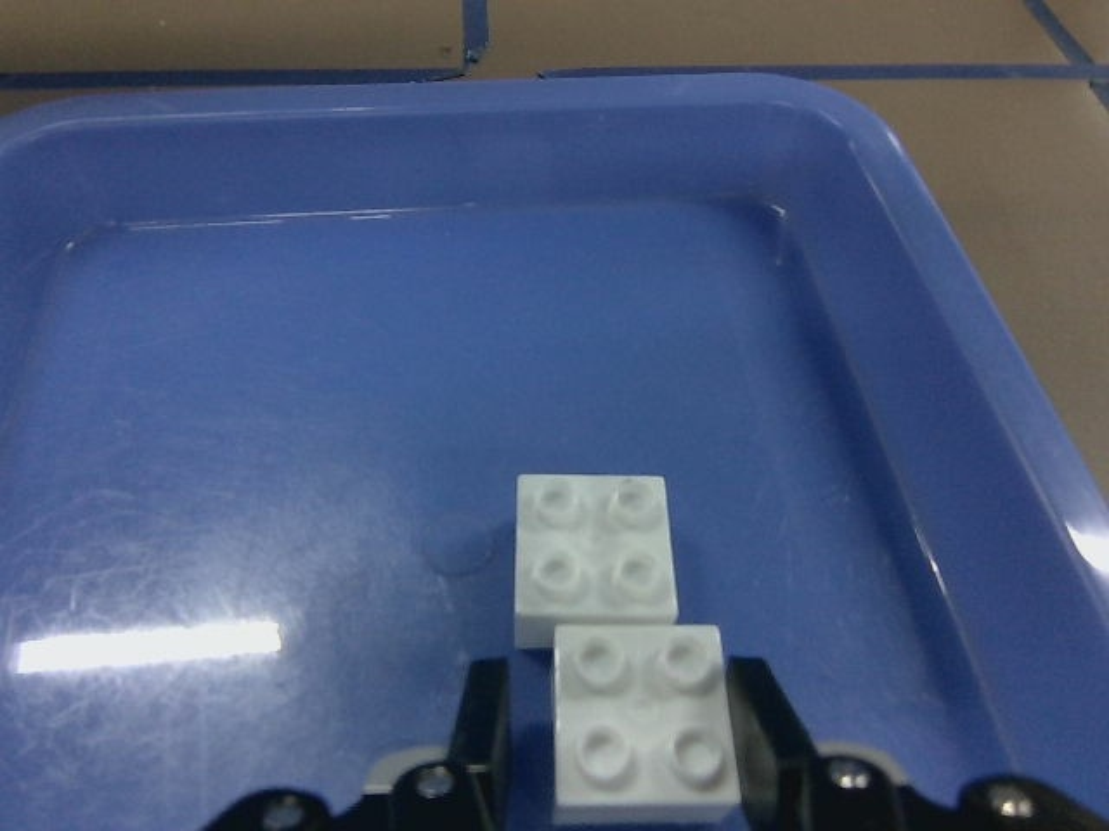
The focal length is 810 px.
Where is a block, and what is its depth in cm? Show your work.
Pixel: (645, 752)
Edges: (555, 724), (730, 724)
Size in the image = 730 − 555 = 175 px
Actual size ≈ 3.1 cm
Depth = focal length × actual size ÷ size in the image = 810 × 3.1 ÷ 175 = 14.3 cm
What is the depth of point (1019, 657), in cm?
16.4
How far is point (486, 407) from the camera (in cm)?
20.4
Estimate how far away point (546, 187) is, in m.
0.24
